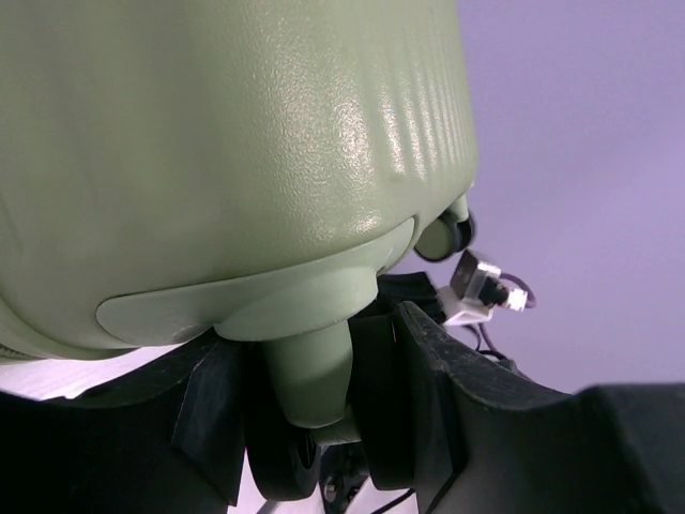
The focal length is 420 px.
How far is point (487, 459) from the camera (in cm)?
6.0
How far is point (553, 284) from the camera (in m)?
0.725
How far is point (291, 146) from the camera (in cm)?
8.9
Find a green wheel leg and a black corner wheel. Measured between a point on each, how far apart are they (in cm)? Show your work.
Green wheel leg: at (311, 375), depth ≈ 11.0 cm
Black corner wheel: at (280, 466), depth ≈ 11.6 cm
Difference across the image ≈ 2.8 cm
Depth difference = 11.6 - 11.0 = 0.6 cm
Straight-line distance = √(difference across the image² + depth difference²) = √(2.8² + 0.6²) = 2.9 cm
